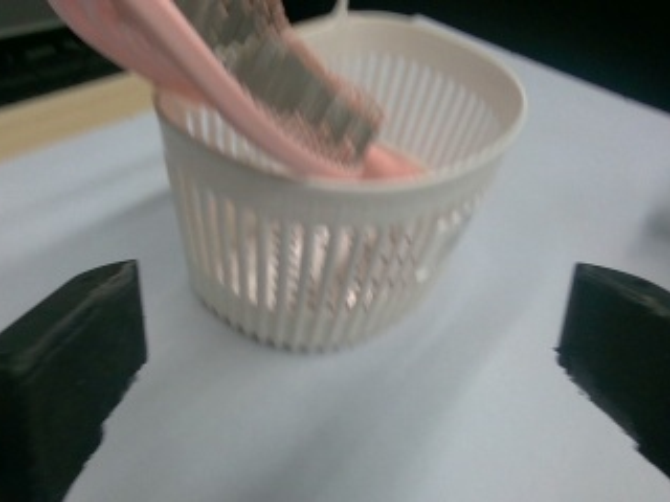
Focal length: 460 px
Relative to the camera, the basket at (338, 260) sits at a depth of 16 cm.
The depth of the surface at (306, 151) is 13 cm.
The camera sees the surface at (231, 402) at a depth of 19 cm.
